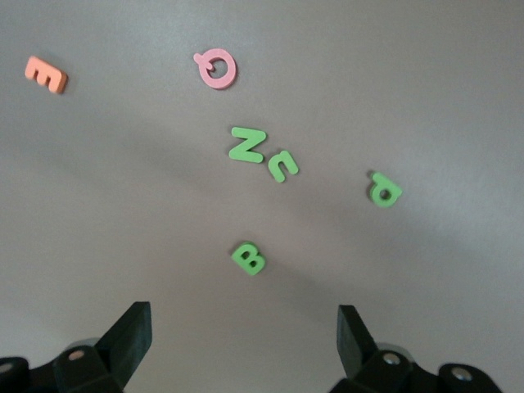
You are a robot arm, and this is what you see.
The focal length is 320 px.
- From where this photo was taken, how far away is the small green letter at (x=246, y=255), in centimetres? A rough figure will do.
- 32 cm
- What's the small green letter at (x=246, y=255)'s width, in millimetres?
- 33 mm
